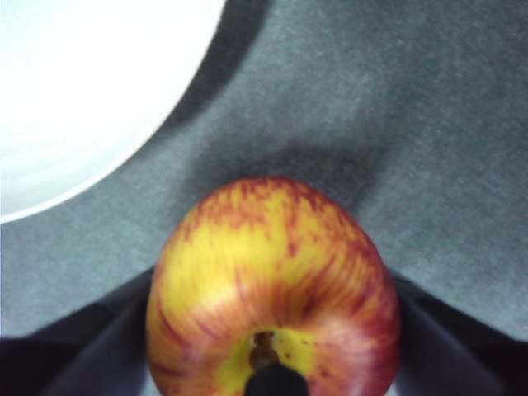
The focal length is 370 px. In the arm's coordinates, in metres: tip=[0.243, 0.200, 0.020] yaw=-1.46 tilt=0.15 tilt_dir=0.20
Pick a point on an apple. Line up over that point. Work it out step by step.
Apple: at (268, 275)
Where the gripper would land: (270, 268)
Gap right in the picture ≈ -0.001 m
Gap up in the picture ≈ 0.021 m
Picture right, in the arm's axes = (cos(yaw), sin(yaw)) = (cos(-1.46), sin(-1.46)) = (0.111, -0.994)
Picture up, in the arm's axes = (-sin(yaw), cos(yaw)) = (0.994, 0.111)
Move = gap right × picture right + gap up × picture up = -0.001 × (0.111, -0.994) + 0.021 × (0.994, 0.111) = (0.021, 0.003) m
Goal = tip + move = (0.243, 0.200) + (0.021, 0.003) = (0.264, 0.203) m
Distance to move = √(0.021² + 0.003²) = 0.021 m
Lined up already (within 0.02 m)? 0.021 ≥ 0.02, so no
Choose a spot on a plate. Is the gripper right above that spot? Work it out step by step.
Plate: at (96, 70)
Where the gripper would land: (270, 268)
Gap right in the picture ≈ -0.060 m
Gap up in the picture ≈ 0.068 m
Picture right, in the arm's axes = (cos(yaw), sin(yaw)) = (cos(-1.46), sin(-1.46)) = (0.111, -0.994)
Picture up, in the arm's axes = (-sin(yaw), cos(yaw)) = (0.994, 0.111)
Move = gap right × picture right + gap up × picture up = -0.060 × (0.111, -0.994) + 0.068 × (0.994, 0.111) = (0.061, 0.067) m
Goal = tip + move = (0.243, 0.200) + (0.061, 0.067) = (0.304, 0.267) m
Distance to move = √(0.061² + 0.067²) = 0.091 m
Lined up (within 0.02 m)? 0.091 ≥ 0.02, so no
